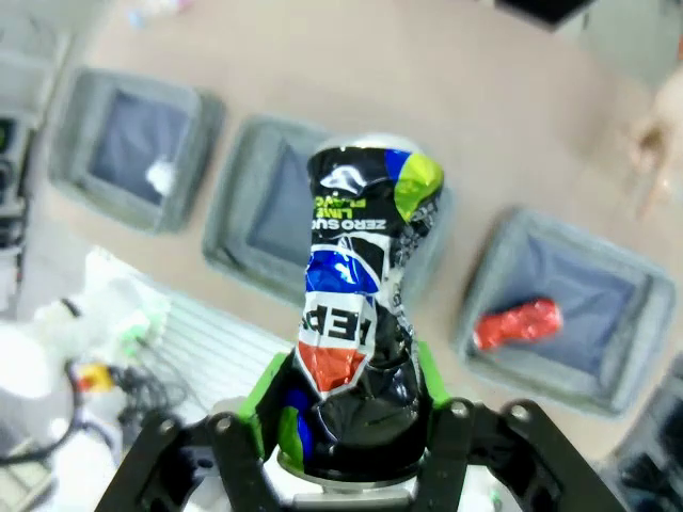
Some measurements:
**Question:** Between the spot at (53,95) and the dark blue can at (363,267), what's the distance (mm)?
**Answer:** 2334 mm

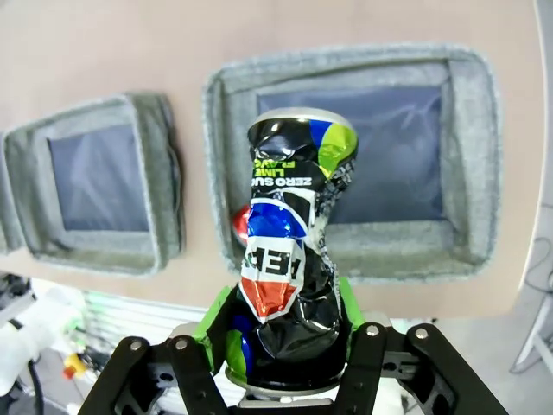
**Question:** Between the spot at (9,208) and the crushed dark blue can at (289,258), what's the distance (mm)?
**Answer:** 574 mm

